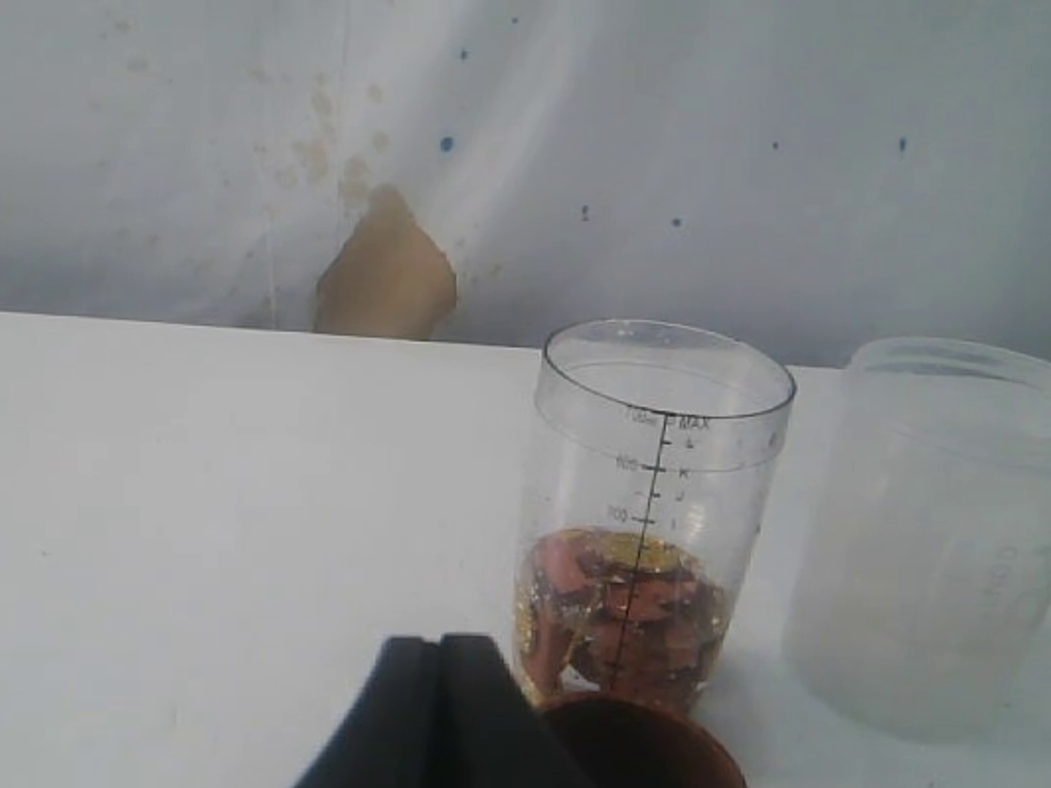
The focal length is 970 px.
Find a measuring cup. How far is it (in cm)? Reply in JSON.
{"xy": [658, 423], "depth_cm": 29.7}
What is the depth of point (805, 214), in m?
0.739
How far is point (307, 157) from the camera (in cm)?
72.2
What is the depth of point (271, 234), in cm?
74.9
